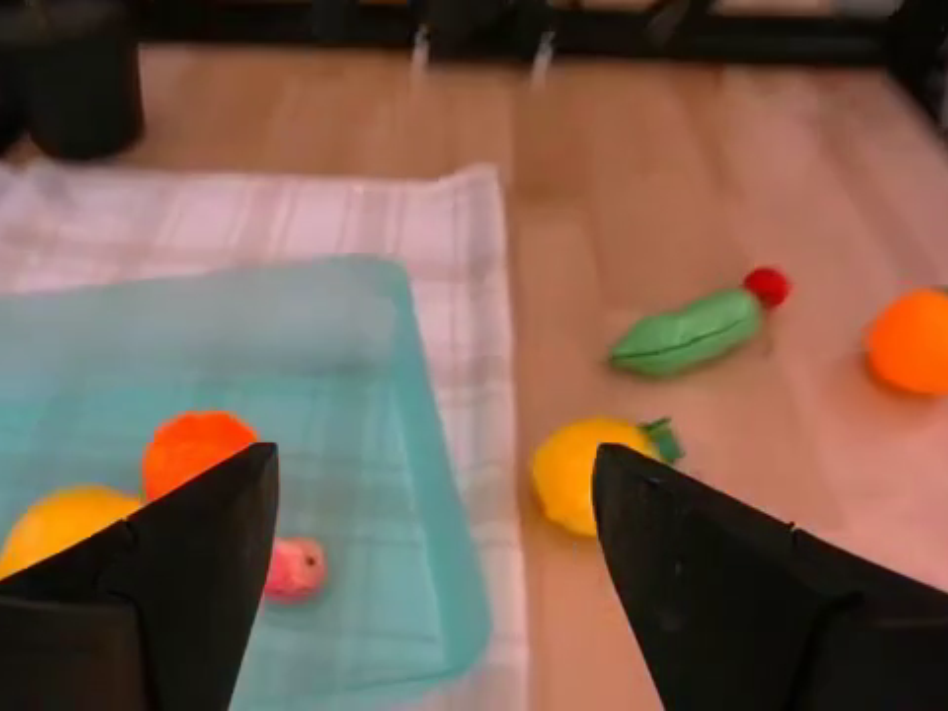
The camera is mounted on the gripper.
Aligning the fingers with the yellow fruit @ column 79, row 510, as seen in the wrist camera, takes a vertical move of 8.6 centimeters down.
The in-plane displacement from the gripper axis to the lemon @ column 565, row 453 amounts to 6.8 centimeters right and 7.4 centimeters down.
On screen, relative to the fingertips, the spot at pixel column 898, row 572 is lower.
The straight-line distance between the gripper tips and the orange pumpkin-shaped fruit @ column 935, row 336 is 33.2 centimeters.
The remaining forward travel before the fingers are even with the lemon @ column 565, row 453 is 14.7 centimeters.
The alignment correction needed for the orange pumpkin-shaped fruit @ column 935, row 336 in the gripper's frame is 26.1 centimeters right and 3.9 centimeters down.
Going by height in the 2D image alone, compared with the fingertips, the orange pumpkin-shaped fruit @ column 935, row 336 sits higher.
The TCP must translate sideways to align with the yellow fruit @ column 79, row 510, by 13.0 centimeters left.
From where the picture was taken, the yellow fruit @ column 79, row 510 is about 25.2 centimeters away.
